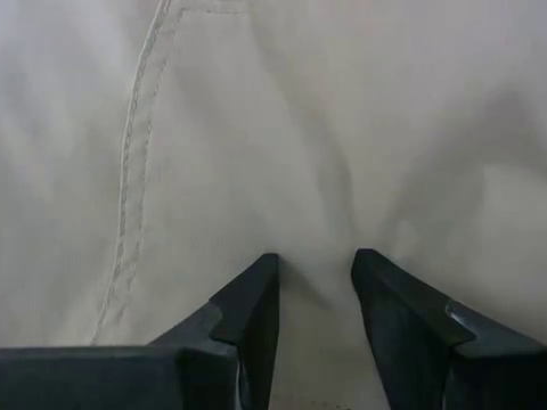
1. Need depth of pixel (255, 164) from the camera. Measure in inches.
Approximately 4.6 inches.
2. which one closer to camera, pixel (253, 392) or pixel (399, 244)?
Pixel (253, 392).
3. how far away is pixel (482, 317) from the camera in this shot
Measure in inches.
Approximately 2.6 inches.
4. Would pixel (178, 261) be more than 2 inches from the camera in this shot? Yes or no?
Yes.
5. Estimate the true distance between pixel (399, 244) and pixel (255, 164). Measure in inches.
Approximately 1.9 inches.
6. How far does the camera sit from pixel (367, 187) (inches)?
Approximately 4.3 inches.
